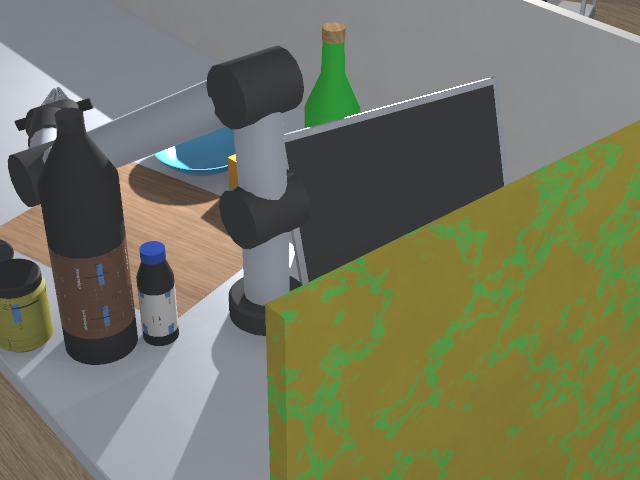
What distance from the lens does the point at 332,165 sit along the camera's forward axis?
128.9cm

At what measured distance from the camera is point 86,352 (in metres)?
1.203

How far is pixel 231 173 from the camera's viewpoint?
60.15 inches

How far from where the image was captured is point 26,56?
6.394ft

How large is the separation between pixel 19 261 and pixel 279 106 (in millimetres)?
374

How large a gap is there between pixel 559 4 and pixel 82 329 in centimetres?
224.3

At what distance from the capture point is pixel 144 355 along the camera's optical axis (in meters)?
1.228

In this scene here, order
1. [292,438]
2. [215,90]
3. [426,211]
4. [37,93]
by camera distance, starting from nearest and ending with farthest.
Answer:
1. [292,438]
2. [215,90]
3. [426,211]
4. [37,93]

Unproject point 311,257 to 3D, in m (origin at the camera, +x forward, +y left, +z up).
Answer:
(1.300, 0.011, -0.022)

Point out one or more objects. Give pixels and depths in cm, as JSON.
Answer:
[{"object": "jar", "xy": [23, 306], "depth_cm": 118.9}]

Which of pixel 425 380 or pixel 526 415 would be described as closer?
pixel 425 380

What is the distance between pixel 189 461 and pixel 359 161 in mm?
447

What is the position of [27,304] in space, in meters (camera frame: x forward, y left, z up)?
(1.191, 0.343, -0.076)

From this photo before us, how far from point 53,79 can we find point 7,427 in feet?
2.541

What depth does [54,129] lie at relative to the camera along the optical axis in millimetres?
1402

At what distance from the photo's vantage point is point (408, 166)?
134.8 cm

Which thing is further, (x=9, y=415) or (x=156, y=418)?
(x=9, y=415)

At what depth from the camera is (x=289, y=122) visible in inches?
68.20
